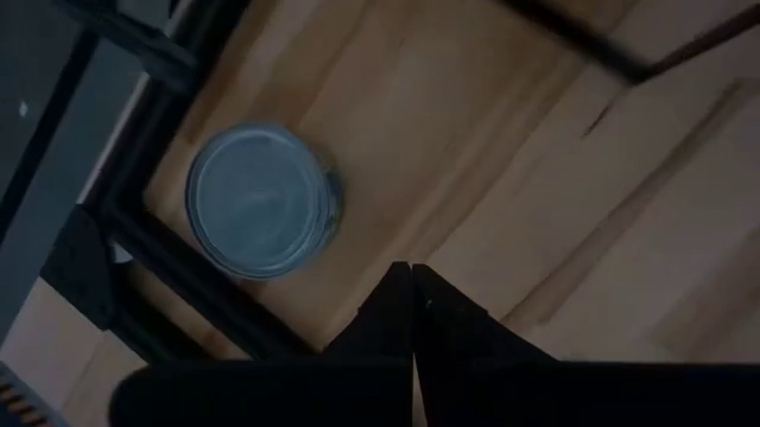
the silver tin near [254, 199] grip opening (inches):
3
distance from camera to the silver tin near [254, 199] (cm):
22
